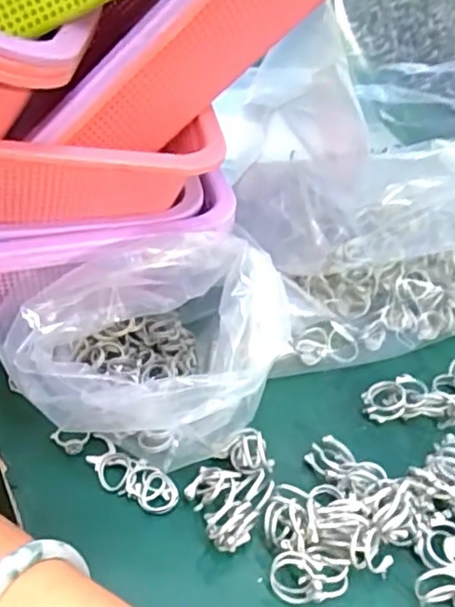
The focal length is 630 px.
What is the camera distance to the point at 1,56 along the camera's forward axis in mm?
285

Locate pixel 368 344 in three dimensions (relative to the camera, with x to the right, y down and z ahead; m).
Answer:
(0.099, 0.030, 0.456)

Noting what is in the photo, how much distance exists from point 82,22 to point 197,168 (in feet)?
0.310

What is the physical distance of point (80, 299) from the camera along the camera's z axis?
375 millimetres

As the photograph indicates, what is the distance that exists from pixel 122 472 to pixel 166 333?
108 mm

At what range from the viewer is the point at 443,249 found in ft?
1.564

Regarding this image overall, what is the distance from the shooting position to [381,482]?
13.50 inches

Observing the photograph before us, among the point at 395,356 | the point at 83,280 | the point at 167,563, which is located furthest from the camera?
the point at 395,356

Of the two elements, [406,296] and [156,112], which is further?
[406,296]

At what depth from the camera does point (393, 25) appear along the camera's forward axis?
0.905 m

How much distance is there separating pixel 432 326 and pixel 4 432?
308mm

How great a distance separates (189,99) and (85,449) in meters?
0.220

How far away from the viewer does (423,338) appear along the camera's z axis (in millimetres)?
468

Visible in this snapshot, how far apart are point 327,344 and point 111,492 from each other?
7.24 inches

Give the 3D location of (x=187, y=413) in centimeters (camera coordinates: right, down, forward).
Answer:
(-2.1, 5.9, 33.3)

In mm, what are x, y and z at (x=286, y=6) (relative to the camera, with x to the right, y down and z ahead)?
(33, -168, 387)

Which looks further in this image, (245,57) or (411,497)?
(245,57)

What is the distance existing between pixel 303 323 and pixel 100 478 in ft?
0.514

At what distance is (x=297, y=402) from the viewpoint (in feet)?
1.352

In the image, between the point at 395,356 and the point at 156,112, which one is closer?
the point at 156,112

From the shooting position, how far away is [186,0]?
13.40 inches

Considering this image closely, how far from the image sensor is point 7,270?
0.369 metres

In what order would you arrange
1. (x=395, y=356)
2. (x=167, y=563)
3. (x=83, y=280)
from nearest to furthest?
1. (x=167, y=563)
2. (x=83, y=280)
3. (x=395, y=356)
